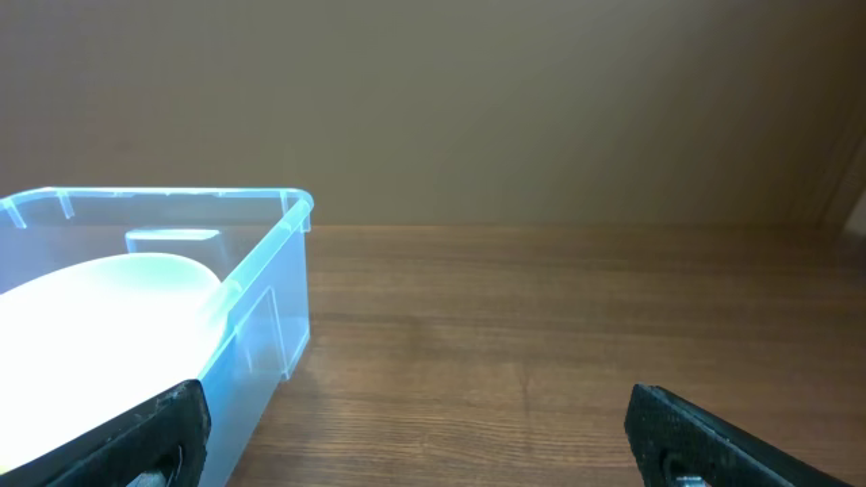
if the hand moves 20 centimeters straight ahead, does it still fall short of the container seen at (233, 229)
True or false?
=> True.
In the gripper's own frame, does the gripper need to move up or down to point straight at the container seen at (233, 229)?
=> Down.
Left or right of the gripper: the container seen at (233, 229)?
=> Left.
